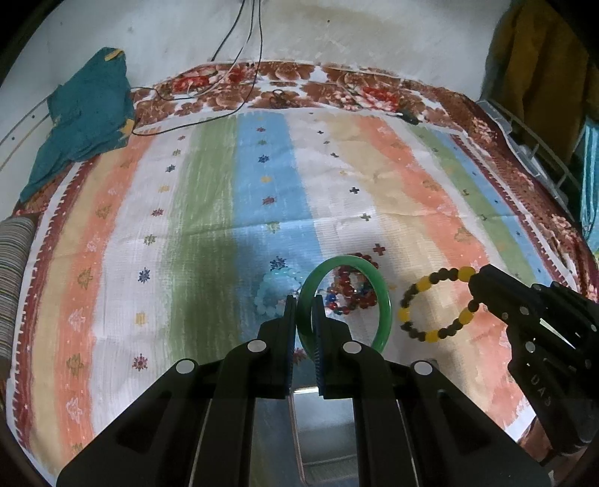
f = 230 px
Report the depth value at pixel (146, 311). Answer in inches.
Around 8.9 inches.

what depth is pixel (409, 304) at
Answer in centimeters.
Around 26.9 centimeters.

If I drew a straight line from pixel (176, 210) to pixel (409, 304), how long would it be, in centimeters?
Around 36.6 centimeters.

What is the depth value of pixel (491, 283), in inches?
Around 4.3 inches.

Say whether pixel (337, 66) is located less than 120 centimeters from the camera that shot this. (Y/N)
Y.

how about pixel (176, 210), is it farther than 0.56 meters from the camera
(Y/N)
N.

